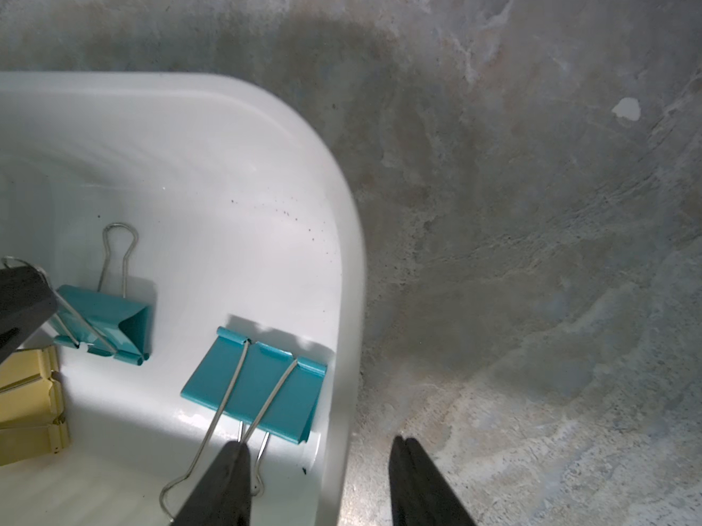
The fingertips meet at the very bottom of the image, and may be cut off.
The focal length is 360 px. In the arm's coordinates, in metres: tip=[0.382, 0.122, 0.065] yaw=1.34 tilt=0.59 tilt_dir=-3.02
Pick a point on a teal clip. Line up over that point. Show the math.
Teal clip: pixel (286, 419)
Spot straight below the gripper: (309, 516)
Error right in the image ≈ -0.023 m
Error up in the image ≈ 0.013 m
Image right, in the arm's axes = (cos(yaw), sin(yaw)) = (cos(1.34), sin(1.34)) = (0.229, 0.973)
Image up, in the arm's axes = (-sin(yaw), cos(yaw)) = (-0.973, 0.229)
Move = error right × image right + error up × image up = -0.023 × (0.229, 0.973) + 0.013 × (-0.973, 0.229) = (-0.018, -0.019) m
Target = tip + move = (0.382, 0.122) + (-0.018, -0.019) = (0.364, 0.103) m
Distance to move = √((-0.018)² + (-0.019)²) = 0.026 m
Lined up before moving (within 0.02 m)? 0.026 ≥ 0.02, so no
